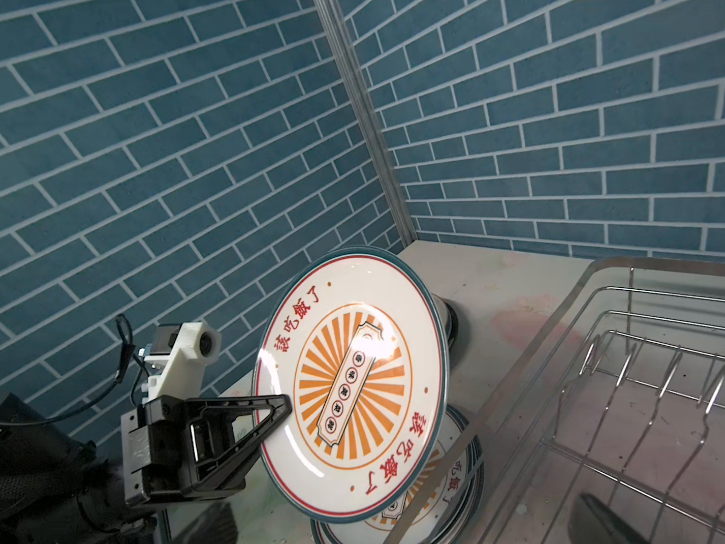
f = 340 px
### Along the line the hand is pointing, how far ahead of the fingertips does the dish rack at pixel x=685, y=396 lie?
around 21.5 cm

### which way to nudge the arm for the top plate at pixel x=353, y=348, left or right
left

### what sideways move puts the gripper in line with the dish rack?
right by 29.7 cm

### What advance is still needed to bring the fingertips level with the top plate at pixel x=353, y=348?
around 15.0 cm

